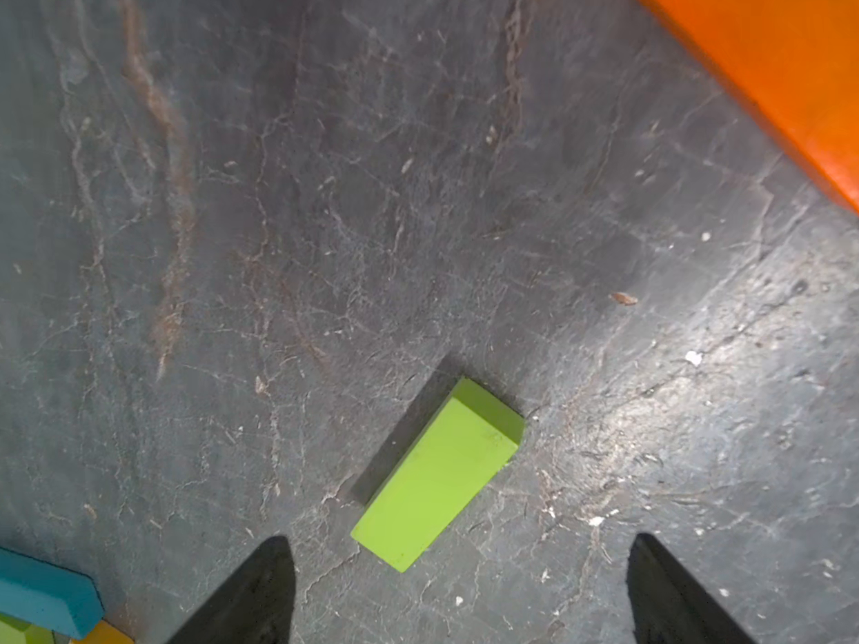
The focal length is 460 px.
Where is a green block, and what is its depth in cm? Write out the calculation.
Pixel: (468, 443)
Edge pixels: (406, 454), (469, 501)
Size in pixels = sqrt((469 - 406)^2 + (501 - 454)^2) = 79 px
Real size ≈ 2.5 cm
Depth = focal length * real size / size in pixels = 460 * 2.5 / 79 = 14.6 cm
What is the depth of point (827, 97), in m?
0.092
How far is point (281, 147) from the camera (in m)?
0.138
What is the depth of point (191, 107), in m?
0.140
